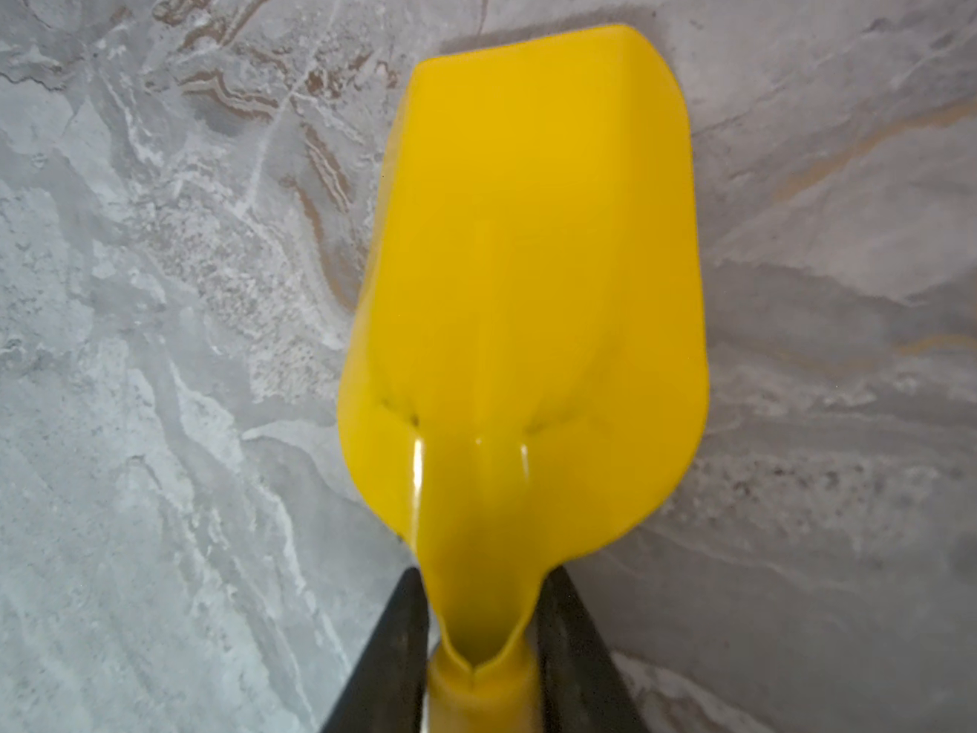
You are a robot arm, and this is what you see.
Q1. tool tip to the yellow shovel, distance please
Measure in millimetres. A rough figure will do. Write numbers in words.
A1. Forty-four millimetres

